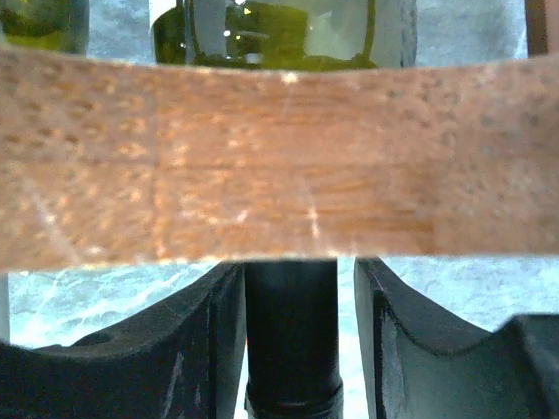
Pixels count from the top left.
> Determine whether the gripper is lined up with the bottle at (307, 20) to a tolerance of 4.7 centimeters. (Y/N)
N
> Estimate how much forward motion is left before the fingertips draw even with the bottle at (307, 20). Answer in cm. Leave out the unit.
1.7
